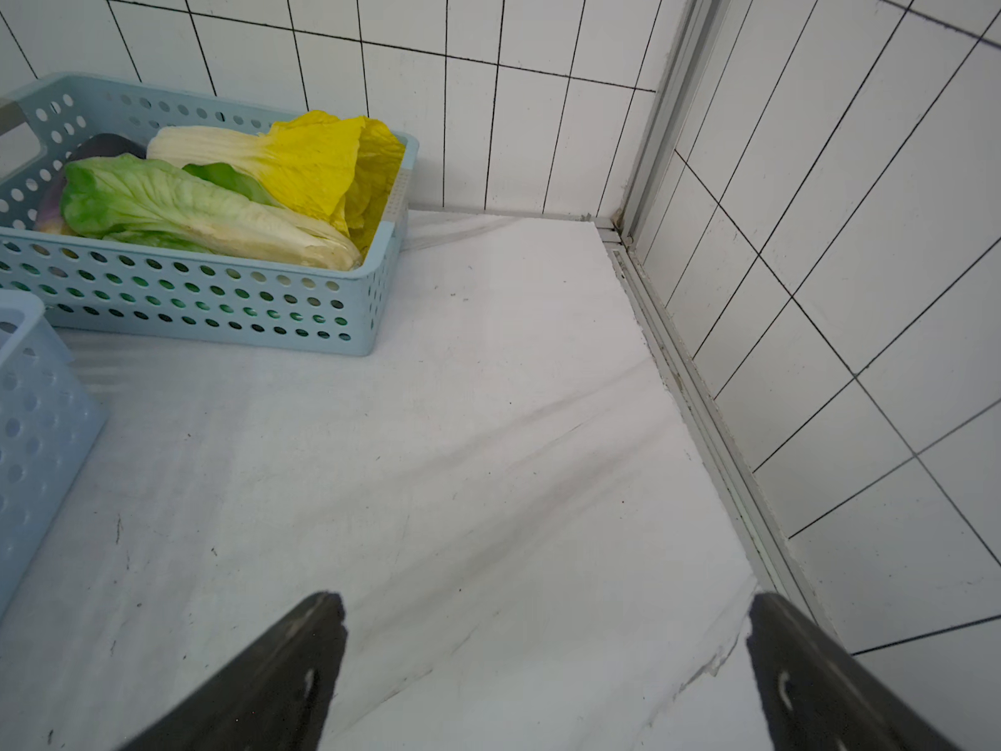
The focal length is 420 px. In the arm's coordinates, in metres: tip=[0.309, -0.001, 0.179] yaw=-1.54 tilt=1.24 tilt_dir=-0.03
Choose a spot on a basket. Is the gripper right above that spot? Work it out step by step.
Basket: pixel (119, 288)
Going straight down, the gripper lands at: (488, 722)
Gap right in the picture ≈ -0.267 m
Gap up in the picture ≈ 0.195 m
Picture right, in the arm's axes = (cos(yaw), sin(yaw)) = (cos(-1.54), sin(-1.54)) = (0.031, -1.000)
Picture up, in the arm's axes = (-sin(yaw), cos(yaw)) = (1.000, 0.031)
Move = gap right * picture right + gap up * picture up = -0.267 * (0.031, -1.000) + 0.195 * (1.000, 0.031) = (0.187, 0.273) m
Target = tip + move = (0.309, -0.001) + (0.187, 0.273) = (0.496, 0.272) m
Distance to move = sqrt(0.187^2 + 0.273^2) = 0.331 m
Lined up (within 0.02 m)? 0.331 >= 0.02, so no
